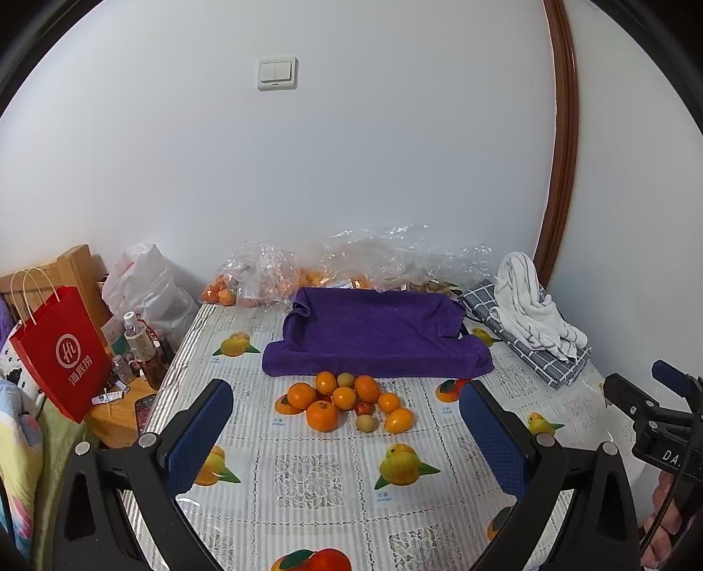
- the purple towel at pixel <376, 336> camera range: 0.50 m
- the point at <468, 228> range from camera: 0.68 m
- sensor-to-white striped towel at pixel <534, 314> distance: 0.47 m
